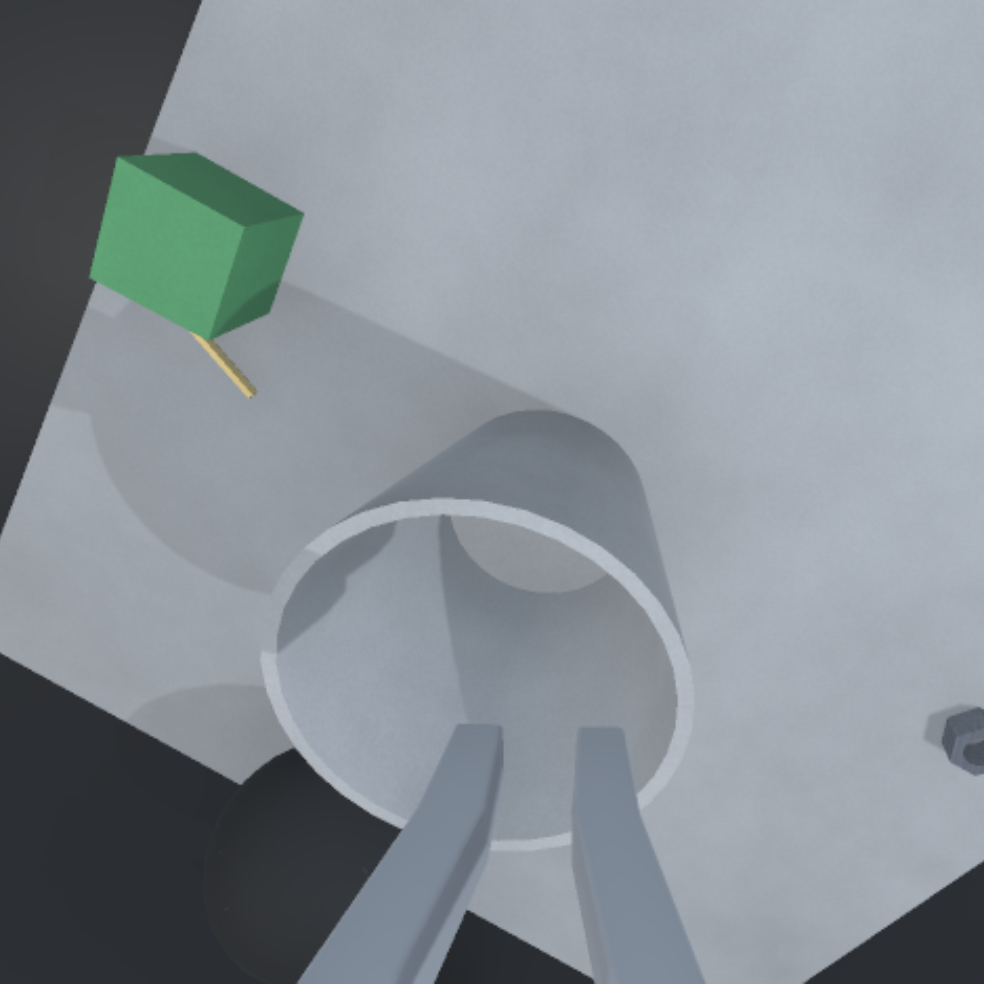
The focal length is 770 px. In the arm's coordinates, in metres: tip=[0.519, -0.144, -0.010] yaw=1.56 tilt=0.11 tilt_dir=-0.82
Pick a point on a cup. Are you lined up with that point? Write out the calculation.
Cup: at (485, 626)
Spot straight below the gripper: (597, 505)
Error right in the picture ~ -0.028 m
Error up in the picture ~ -0.028 m
Picture right, in the arm's axes = (cos(yaw), sin(yaw)) = (cos(1.56), sin(1.56)) = (0.011, 1.000)
Picture up, in the arm's axes = (-sin(yaw), cos(yaw)) = (-1.000, 0.011)
Move = error right * picture right + error up * picture up = -0.028 * (0.011, 1.000) + (-0.028) * (-1.000, 0.011) = (0.028, -0.028) m
New position = tip + move = (0.519, -0.144) + (0.028, -0.028) = (0.547, -0.172) m
Length of the move = sqrt(0.028**2 + (-0.028)**2) = 0.040 m
Lined up (within 0.02 m)? 0.040 >= 0.02, so no
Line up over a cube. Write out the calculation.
Cube: at (194, 242)
Spot straight below the gripper: (597, 505)
Error right in the picture ~ -0.083 m
Error up in the picture ~ 0.069 m
Picture right, in the arm's axes = (cos(yaw), sin(yaw)) = (cos(1.56), sin(1.56)) = (0.011, 1.000)
Picture up, in the arm's axes = (-sin(yaw), cos(yaw)) = (-1.000, 0.011)
Move = error right * picture right + error up * picture up = -0.083 * (0.011, 1.000) + 0.069 * (-1.000, 0.011) = (-0.070, -0.082) m
New position = tip + move = (0.519, -0.144) + (-0.070, -0.082) = (0.449, -0.226) m
Length of the move = sqrt((-0.070)**2 + (-0.082)**2) = 0.108 m
Lined up before the move (within 0.02 m)? 0.108 >= 0.02, so no
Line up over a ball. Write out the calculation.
Ball: at (288, 867)
Spot straight below the gripper: (597, 505)
Error right in the picture ~ -0.074 m
Error up in the picture ~ -0.083 m
Picture right, in the arm's axes = (cos(yaw), sin(yaw)) = (cos(1.56), sin(1.56)) = (0.011, 1.000)
Picture up, in the arm's axes = (-sin(yaw), cos(yaw)) = (-1.000, 0.011)
Move = error right * picture right + error up * picture up = -0.074 * (0.011, 1.000) + (-0.083) * (-1.000, 0.011) = (0.082, -0.075) m
New position = tip + move = (0.519, -0.144) + (0.082, -0.075) = (0.601, -0.219) m
Length of the move = sqrt(0.082**2 + (-0.075)**2) = 0.111 m
Lined up before the move (within 0.02 m)? 0.111 >= 0.02, so no
